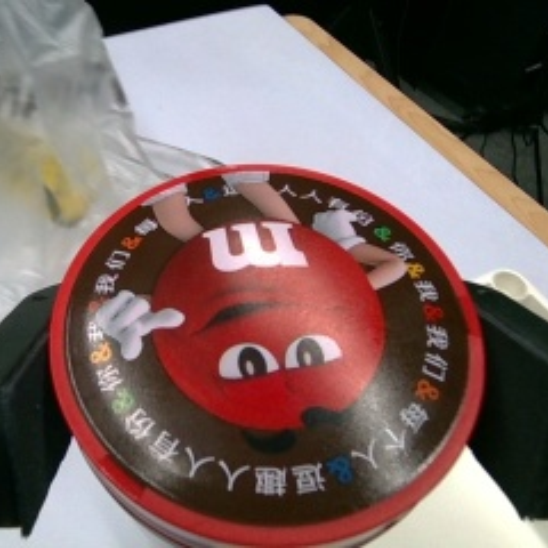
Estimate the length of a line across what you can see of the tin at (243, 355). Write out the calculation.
True size ≈ 5.5 cm
Opposite edges: (53, 355), (480, 355)
Size in pixels = 480 - 53 = 427 px
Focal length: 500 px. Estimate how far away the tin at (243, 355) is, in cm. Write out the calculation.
Depth = focal length × true size / size in pixels = 500 × 5.5 / 427 = 6.4 cm
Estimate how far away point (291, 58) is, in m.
0.510
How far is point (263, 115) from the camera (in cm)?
45.0
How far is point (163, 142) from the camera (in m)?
0.421
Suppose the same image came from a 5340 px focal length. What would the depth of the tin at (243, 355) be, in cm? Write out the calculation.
Depth = focal length × true size / size in pixels = 5340 × 5.5 / 427 = 68.8 cm
